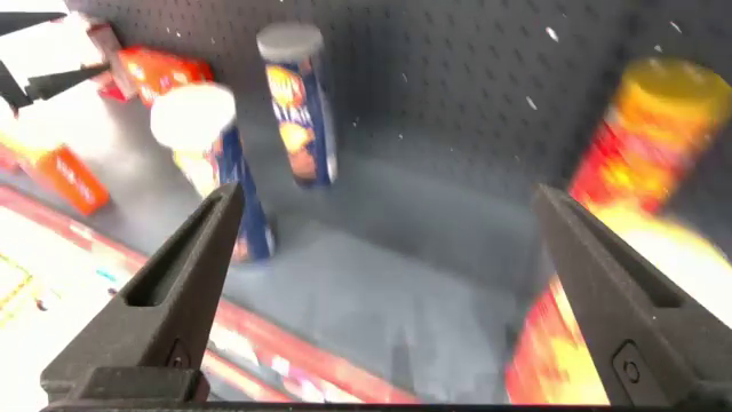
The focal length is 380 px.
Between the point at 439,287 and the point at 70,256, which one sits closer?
the point at 439,287

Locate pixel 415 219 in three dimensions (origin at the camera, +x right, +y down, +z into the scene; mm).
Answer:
(69, 18, 509)

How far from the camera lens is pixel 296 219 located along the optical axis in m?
0.521

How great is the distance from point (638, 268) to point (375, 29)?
1.434ft

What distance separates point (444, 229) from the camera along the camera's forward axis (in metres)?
0.496

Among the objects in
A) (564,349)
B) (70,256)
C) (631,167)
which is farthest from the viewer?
(70,256)

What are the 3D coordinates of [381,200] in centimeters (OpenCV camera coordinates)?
(2.3, -0.7, 53.5)

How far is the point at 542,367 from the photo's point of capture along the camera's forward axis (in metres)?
0.280

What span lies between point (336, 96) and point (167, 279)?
494 mm

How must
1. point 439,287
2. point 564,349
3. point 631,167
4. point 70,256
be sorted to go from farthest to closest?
point 70,256, point 439,287, point 631,167, point 564,349

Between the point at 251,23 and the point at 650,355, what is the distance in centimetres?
58.3

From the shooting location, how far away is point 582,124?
0.418m

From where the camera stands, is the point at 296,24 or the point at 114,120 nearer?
the point at 296,24

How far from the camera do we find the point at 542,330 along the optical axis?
26.2cm

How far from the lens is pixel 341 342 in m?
0.397

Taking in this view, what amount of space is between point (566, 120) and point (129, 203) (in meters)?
0.605

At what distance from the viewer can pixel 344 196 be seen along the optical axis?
547mm

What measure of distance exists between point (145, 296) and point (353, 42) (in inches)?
18.09

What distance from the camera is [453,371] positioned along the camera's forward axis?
371 millimetres

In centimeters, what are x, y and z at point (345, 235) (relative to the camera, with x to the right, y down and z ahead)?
(-2.5, 3.9, 49.7)

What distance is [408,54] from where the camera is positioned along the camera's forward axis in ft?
1.498

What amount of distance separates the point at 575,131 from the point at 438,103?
0.540ft

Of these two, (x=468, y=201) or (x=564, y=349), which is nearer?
(x=564, y=349)
